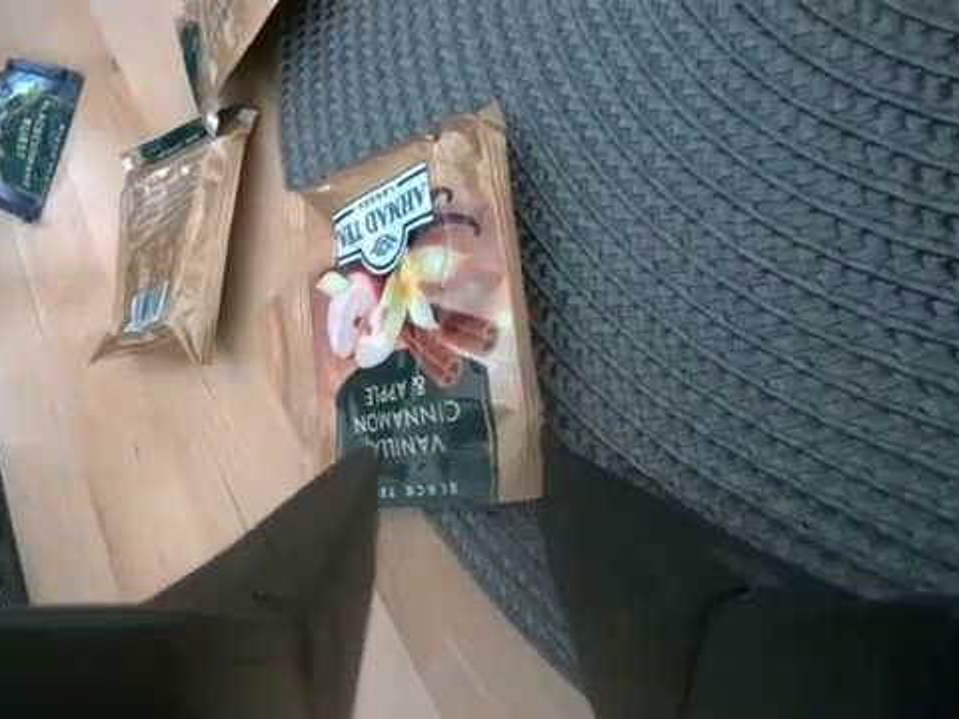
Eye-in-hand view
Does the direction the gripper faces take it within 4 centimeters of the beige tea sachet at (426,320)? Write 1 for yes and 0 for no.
1

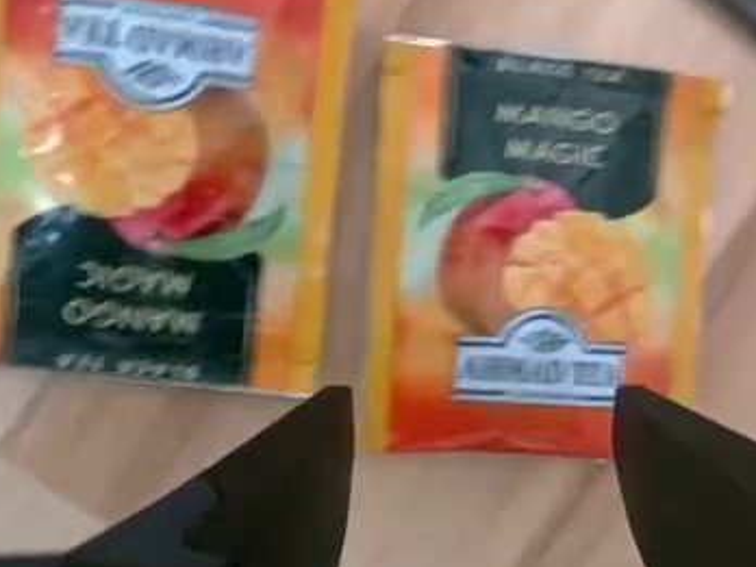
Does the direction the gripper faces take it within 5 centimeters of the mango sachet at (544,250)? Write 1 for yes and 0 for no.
1

